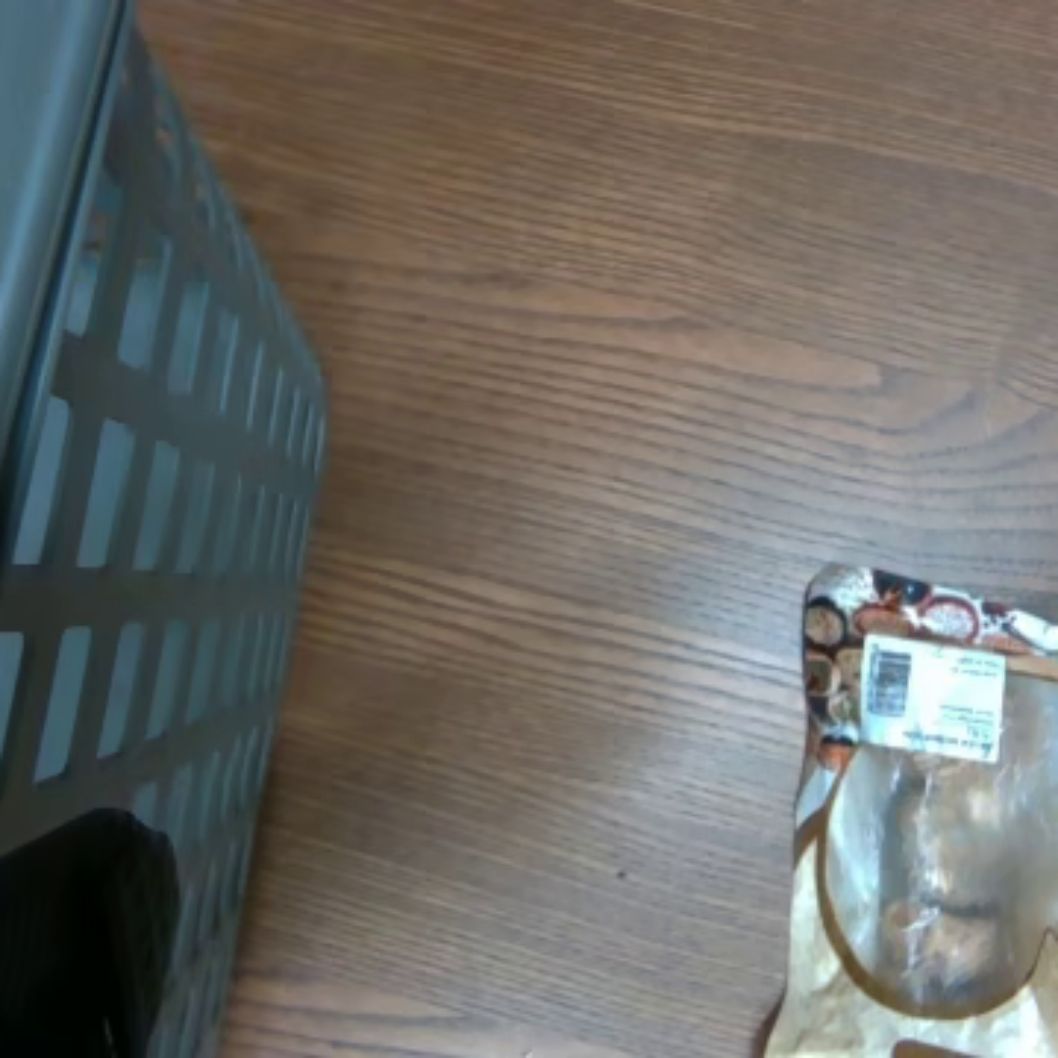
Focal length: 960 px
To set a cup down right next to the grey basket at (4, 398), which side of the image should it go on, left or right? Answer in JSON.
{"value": "left"}
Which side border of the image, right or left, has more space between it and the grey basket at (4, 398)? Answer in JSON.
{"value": "right"}
